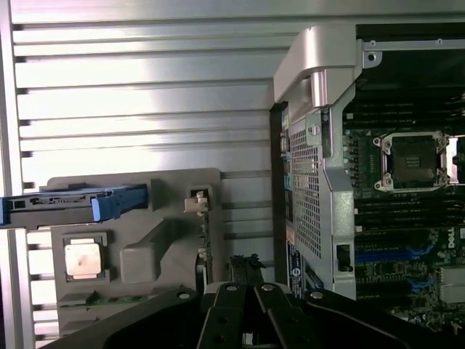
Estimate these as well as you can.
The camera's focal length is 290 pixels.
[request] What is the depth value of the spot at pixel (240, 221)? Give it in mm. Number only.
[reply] 375
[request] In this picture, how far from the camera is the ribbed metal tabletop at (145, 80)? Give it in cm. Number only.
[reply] 36.6
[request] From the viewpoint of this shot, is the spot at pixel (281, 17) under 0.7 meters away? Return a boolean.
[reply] True
